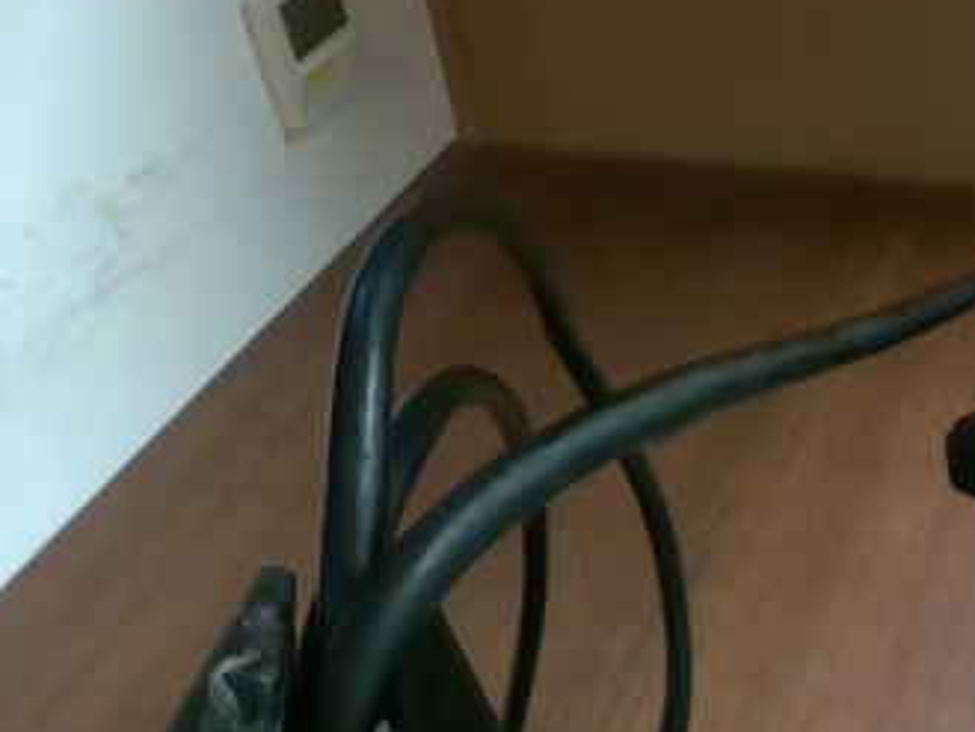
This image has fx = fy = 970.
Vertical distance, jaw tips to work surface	16 in
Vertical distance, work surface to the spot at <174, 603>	0 in
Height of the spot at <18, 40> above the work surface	13 in
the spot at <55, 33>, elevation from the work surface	12 in
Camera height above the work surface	19 in
